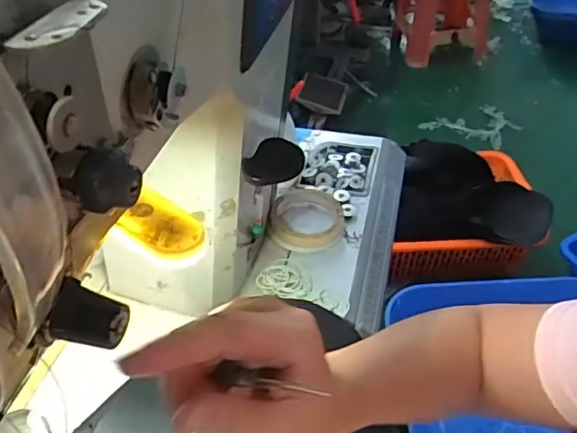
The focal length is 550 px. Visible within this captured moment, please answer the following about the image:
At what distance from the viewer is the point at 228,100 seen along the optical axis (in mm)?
396

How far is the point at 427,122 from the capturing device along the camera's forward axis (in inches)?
86.89

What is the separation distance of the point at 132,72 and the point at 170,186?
0.22m

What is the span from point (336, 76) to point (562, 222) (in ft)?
3.77

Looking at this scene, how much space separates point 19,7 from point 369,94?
2362 millimetres

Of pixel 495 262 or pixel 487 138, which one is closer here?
pixel 495 262

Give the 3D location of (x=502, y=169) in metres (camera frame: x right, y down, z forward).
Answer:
(0.670, -0.147, 1.734)

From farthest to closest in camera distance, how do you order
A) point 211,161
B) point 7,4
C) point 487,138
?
point 487,138
point 211,161
point 7,4

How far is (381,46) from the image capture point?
2.83 m

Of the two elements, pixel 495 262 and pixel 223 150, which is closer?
pixel 223 150

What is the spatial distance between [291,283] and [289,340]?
1.283 feet

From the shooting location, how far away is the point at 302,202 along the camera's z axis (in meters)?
0.71

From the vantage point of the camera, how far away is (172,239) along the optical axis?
0.28 metres

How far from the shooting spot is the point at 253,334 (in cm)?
22.2

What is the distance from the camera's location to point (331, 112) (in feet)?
7.39

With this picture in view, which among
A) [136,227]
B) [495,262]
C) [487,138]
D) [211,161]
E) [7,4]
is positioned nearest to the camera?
[7,4]

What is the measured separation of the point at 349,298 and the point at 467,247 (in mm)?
952

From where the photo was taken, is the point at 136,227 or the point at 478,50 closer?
the point at 136,227

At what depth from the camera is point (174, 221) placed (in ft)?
0.96

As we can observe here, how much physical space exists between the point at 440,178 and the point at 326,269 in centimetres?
99.2

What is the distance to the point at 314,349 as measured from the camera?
23.4 cm

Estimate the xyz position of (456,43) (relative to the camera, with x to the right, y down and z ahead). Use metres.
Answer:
(0.777, -0.798, 2.557)

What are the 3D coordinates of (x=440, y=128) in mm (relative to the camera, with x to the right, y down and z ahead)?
(594, -345, 2172)
